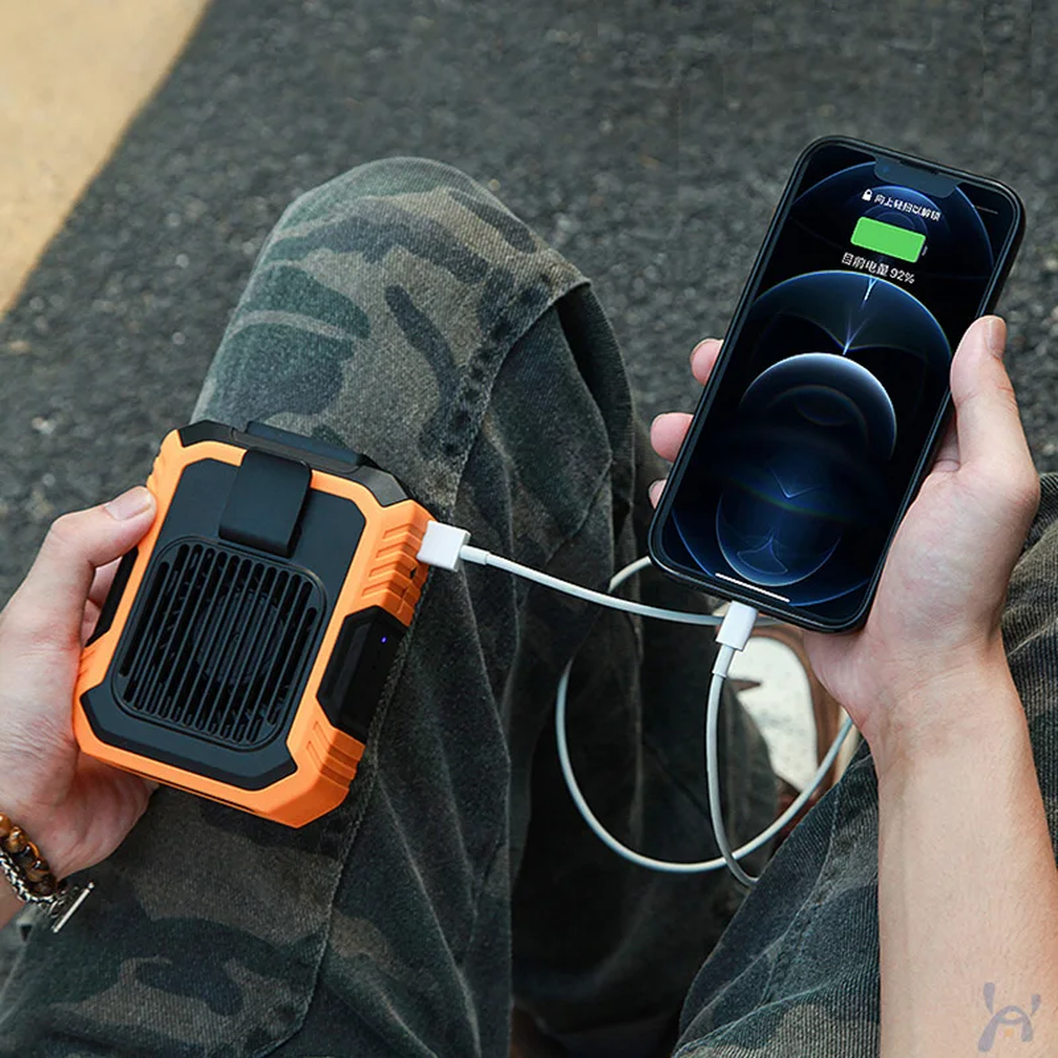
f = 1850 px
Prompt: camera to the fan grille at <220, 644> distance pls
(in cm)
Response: 54.6 centimeters

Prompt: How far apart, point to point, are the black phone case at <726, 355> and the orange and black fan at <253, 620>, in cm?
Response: 17.3 centimeters

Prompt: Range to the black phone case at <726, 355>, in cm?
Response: 59.1 centimeters

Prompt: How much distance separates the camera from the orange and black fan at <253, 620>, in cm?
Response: 54.6 centimeters

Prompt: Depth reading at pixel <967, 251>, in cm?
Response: 57.4 centimeters

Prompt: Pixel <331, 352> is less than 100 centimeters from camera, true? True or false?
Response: True

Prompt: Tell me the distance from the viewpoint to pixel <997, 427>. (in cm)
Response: 54.4 centimeters

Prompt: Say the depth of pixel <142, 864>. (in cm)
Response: 57.3 centimeters

